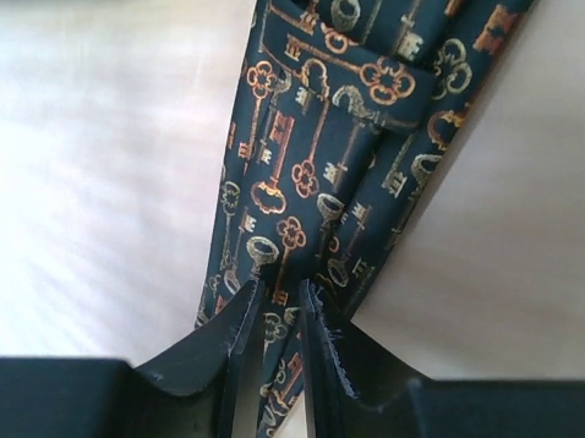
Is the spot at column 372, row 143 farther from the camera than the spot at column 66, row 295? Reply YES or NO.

NO

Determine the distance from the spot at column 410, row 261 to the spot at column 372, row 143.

3 cm

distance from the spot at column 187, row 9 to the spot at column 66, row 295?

23 cm

